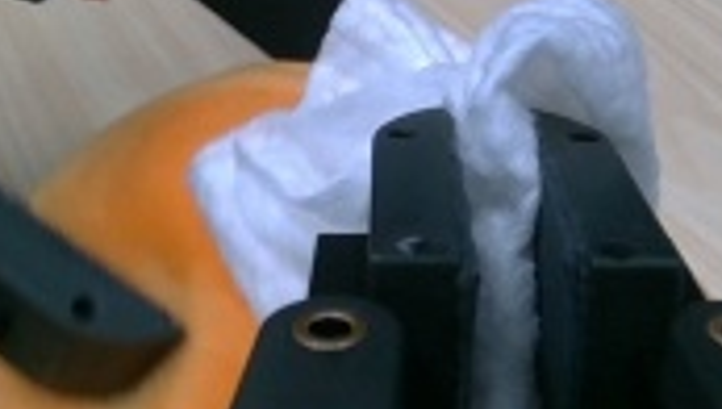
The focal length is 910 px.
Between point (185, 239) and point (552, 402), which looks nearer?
point (552, 402)

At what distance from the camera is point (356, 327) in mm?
69

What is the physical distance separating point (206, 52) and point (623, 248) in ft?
0.80

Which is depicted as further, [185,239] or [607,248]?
[185,239]

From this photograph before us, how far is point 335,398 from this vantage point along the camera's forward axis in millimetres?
62

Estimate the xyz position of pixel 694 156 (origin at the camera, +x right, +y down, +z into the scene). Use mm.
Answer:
(94, -14, 252)

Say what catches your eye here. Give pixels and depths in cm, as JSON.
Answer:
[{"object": "white wipe", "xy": [490, 89], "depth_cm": 9.5}]

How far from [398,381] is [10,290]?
4.9 cm

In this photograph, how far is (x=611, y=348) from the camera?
0.07 meters

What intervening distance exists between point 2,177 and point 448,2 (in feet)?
0.50

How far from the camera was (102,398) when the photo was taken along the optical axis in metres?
0.10

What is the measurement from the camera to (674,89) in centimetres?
26.9

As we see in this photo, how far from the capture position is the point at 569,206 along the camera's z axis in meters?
0.08

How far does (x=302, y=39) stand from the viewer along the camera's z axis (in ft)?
0.54

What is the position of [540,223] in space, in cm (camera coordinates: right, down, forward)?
(1.8, 0.2, 8.9)

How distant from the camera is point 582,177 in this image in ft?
0.28
